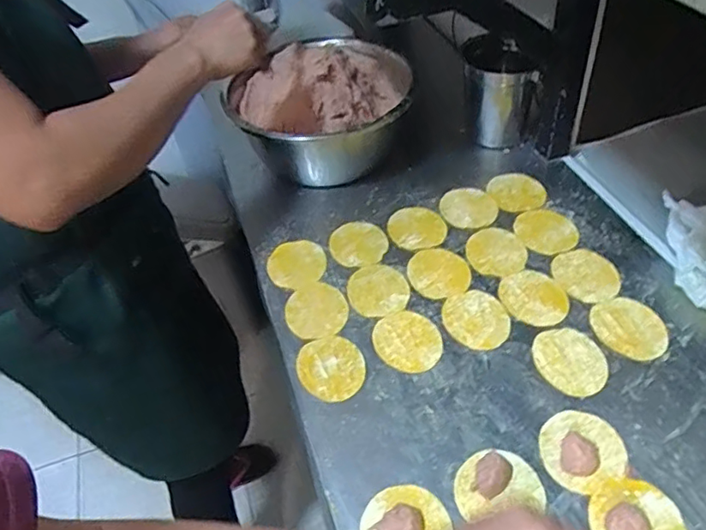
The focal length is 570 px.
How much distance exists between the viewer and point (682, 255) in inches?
25.66

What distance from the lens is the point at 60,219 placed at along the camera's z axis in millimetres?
532

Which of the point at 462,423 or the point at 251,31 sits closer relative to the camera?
the point at 462,423

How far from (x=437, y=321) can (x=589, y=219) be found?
0.268 m

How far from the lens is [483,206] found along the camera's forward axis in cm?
78.0

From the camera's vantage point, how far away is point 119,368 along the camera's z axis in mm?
735

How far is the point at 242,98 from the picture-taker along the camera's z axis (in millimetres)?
861

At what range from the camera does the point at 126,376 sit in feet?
2.446

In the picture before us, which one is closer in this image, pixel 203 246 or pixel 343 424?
pixel 343 424

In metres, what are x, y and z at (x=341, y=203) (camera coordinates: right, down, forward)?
(-0.016, -0.088, 0.812)

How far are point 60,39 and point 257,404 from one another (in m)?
1.035

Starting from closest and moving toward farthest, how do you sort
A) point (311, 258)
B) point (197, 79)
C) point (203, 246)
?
point (197, 79) < point (311, 258) < point (203, 246)

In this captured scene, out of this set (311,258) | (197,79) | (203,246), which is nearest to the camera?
(197,79)

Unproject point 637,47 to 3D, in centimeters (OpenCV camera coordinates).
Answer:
(39.6, -30.2, 77.1)

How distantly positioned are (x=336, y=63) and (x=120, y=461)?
651mm

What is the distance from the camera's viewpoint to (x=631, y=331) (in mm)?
619

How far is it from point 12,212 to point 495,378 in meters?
0.490

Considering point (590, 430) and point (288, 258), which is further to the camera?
point (288, 258)

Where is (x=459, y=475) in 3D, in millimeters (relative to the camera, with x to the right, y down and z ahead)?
(100, 197, 528)

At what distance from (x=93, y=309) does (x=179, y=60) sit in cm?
30.4

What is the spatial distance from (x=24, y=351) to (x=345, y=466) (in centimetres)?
42.8

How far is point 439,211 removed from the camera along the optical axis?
779mm

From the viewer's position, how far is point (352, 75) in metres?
0.822
